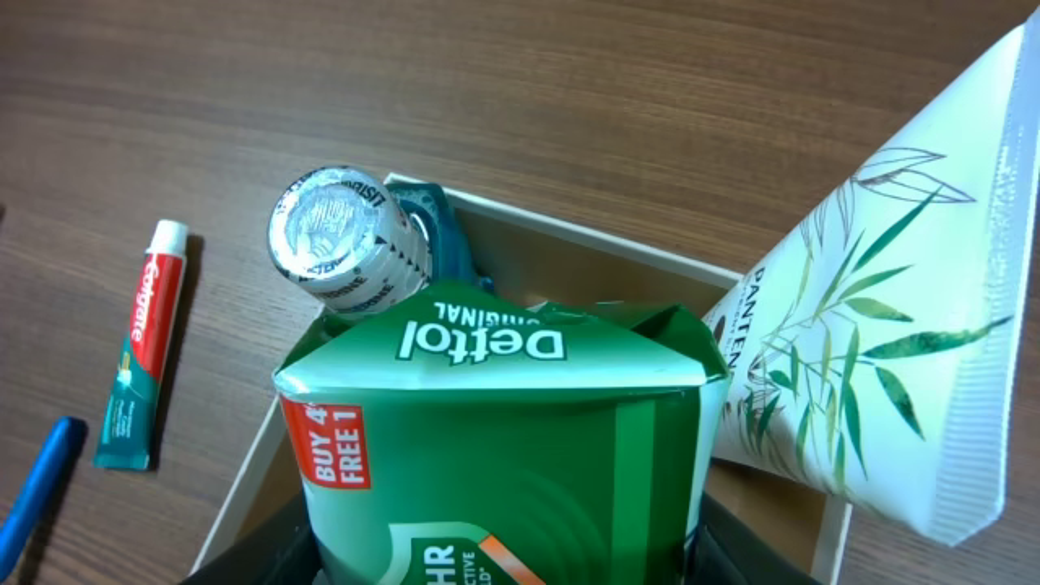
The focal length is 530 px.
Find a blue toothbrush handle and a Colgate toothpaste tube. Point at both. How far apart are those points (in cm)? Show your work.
Blue toothbrush handle: pixel (62, 446), depth ≈ 29.2 cm
Colgate toothpaste tube: pixel (124, 444), depth ≈ 28.7 cm
Offset in the image plane ≈ 3.8 cm
Depth offset = 29.2 - 28.7 = 0.5 cm
Straight-line distance = √(offset in the image plane² + depth offset²) = √(3.8² + 0.5²) = 3.8 cm
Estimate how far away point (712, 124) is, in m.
0.313
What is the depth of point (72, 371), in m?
0.316
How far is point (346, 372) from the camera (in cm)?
6.1
